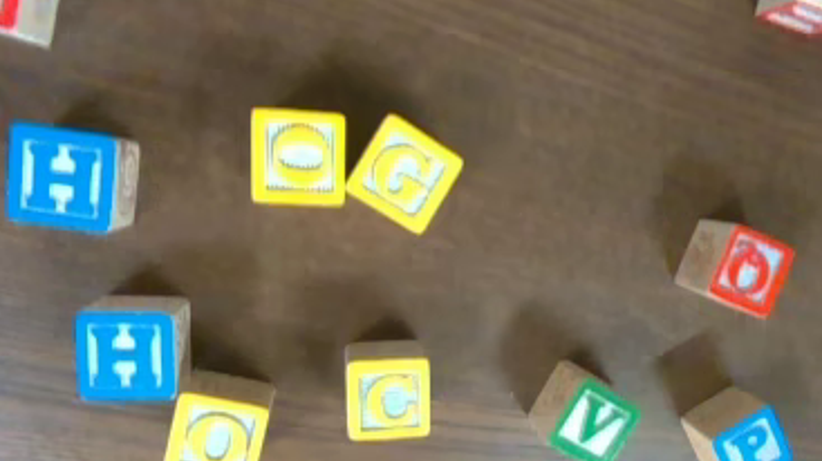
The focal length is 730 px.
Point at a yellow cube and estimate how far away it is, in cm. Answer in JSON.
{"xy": [408, 171], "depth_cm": 25.2}
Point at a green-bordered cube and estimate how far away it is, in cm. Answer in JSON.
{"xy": [581, 415], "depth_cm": 28.7}
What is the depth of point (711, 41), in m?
0.300
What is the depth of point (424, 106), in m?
0.278
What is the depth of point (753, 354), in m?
0.335
